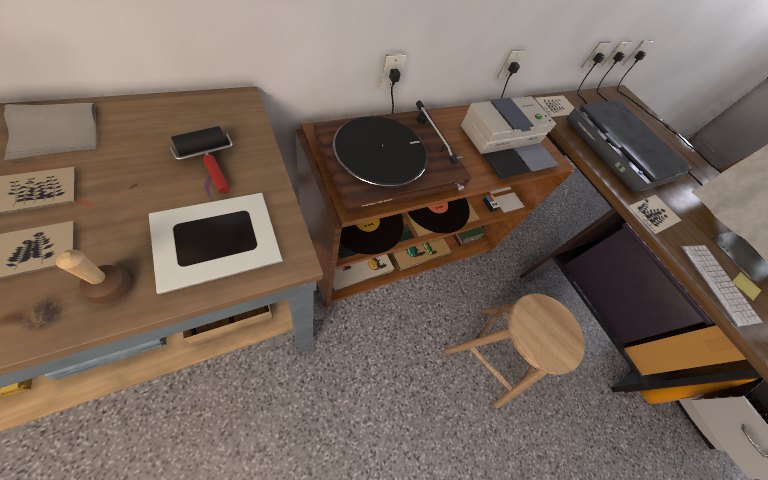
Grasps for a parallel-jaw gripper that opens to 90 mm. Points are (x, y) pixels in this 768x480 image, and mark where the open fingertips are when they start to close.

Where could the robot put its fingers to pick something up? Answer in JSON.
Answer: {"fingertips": [[63, 280], [98, 254]]}

